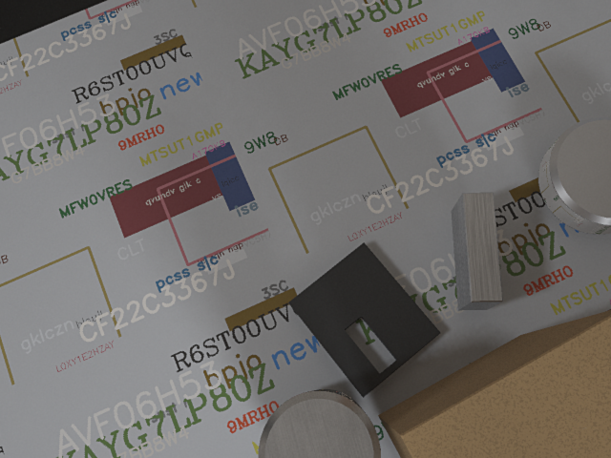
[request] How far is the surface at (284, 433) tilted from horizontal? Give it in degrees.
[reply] 0°
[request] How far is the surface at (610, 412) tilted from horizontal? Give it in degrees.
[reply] 0°
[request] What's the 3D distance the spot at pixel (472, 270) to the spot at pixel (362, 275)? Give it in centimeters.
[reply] 8.4 cm
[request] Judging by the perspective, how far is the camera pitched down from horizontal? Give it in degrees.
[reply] 75°
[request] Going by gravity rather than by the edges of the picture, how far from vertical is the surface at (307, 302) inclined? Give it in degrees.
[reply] 90°
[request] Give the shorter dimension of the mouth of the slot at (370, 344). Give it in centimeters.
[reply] 1.6 cm
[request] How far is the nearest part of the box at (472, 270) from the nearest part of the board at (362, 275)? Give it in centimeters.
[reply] 2.3 cm
